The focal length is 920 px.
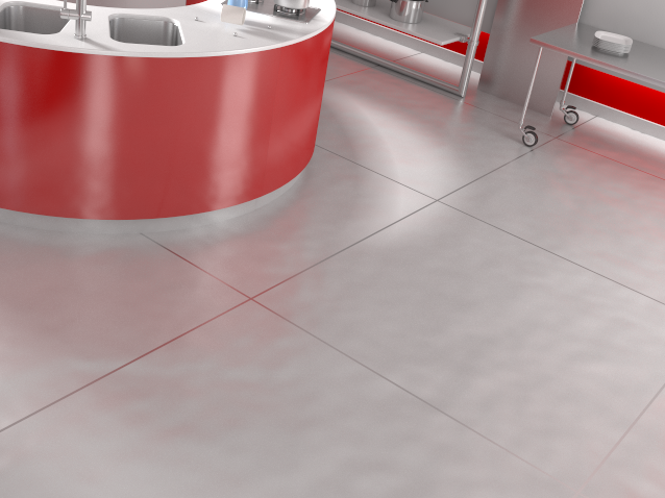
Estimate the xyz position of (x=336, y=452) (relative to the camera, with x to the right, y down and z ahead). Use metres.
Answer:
(0.01, 0.69, 3.17)

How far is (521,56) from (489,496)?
13.2ft

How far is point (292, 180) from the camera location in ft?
15.9

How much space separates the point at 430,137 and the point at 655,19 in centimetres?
163

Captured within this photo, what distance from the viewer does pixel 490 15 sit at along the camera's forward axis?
21.4 ft

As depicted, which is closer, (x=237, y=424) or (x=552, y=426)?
(x=237, y=424)

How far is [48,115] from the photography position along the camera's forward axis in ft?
12.5

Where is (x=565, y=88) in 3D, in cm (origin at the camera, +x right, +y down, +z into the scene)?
(158, -109, 625)

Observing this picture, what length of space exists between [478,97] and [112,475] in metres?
4.41

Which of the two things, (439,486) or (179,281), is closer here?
(439,486)

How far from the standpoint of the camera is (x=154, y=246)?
4139 mm

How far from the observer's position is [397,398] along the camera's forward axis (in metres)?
3.47

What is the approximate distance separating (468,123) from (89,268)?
9.99 ft

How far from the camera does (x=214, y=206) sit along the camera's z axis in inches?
169

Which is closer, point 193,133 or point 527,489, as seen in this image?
point 527,489

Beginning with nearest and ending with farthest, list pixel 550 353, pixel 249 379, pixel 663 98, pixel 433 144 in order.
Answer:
pixel 249 379 < pixel 550 353 < pixel 433 144 < pixel 663 98

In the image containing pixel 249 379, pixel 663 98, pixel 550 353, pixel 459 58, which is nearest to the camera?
pixel 249 379

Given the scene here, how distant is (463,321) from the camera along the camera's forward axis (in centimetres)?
400

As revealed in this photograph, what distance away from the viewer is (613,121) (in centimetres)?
653

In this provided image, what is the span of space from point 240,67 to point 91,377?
150cm

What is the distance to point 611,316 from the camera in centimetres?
422

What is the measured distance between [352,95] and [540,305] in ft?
8.26

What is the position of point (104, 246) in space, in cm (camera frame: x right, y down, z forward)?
(-101, -1, 407)
